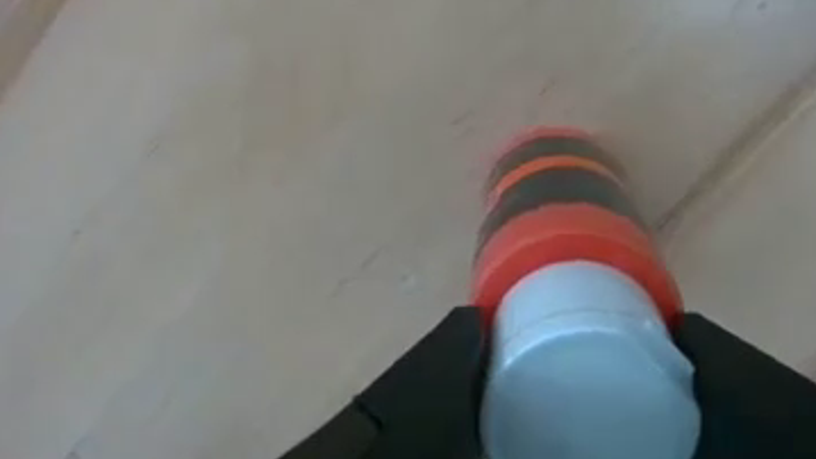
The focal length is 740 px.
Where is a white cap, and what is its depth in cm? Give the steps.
Position in the image: (589, 412)
Endpoints: (487, 389), (692, 389)
Size in pixels = 692 - 487 = 205 px
Physical size ≈ 2.4 cm
Distance from the camera = focal length · physical size / size in pixels = 740 · 2.4 / 205 = 8.7 cm
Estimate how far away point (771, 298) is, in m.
0.189
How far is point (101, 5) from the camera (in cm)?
17.1
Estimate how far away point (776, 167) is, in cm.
17.7
